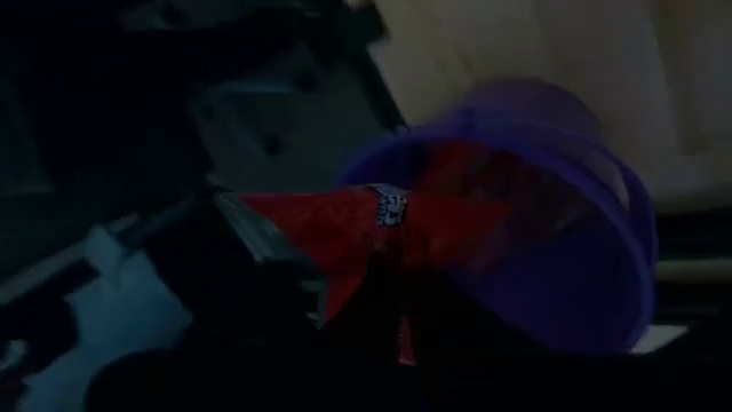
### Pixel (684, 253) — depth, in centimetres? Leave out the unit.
21.1

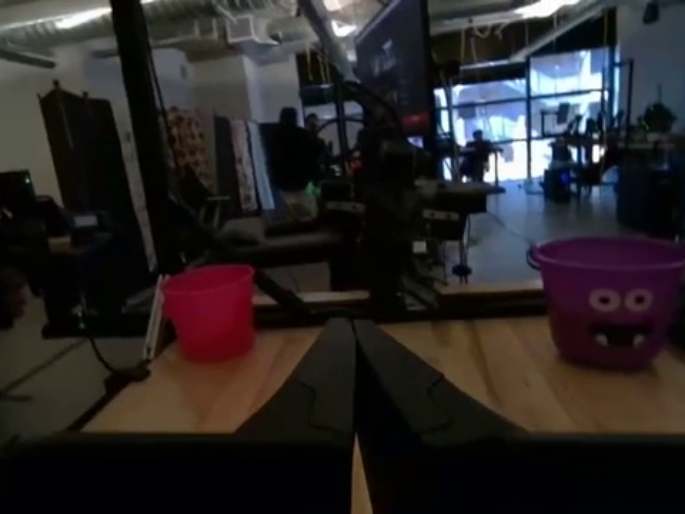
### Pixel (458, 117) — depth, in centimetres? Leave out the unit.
551.6

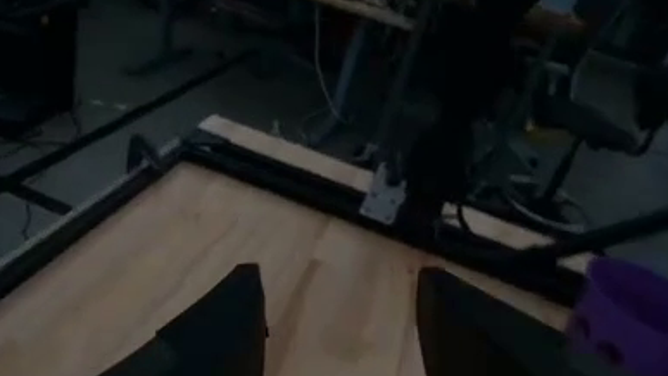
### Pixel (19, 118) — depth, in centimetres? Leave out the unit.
237.5

